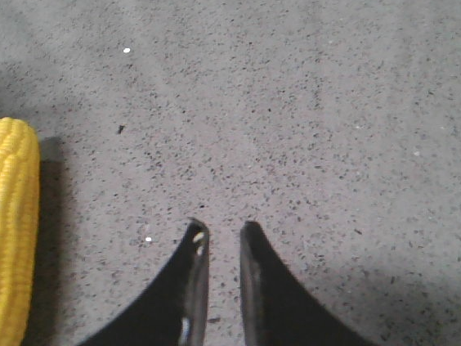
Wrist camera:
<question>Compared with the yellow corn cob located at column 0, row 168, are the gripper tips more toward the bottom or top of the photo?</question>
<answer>bottom</answer>
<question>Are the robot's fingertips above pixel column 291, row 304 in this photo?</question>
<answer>yep</answer>
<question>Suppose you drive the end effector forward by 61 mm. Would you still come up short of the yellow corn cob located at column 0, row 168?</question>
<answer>yep</answer>
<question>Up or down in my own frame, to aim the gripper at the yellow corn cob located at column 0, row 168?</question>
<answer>down</answer>
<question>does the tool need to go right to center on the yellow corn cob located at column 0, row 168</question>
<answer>nope</answer>
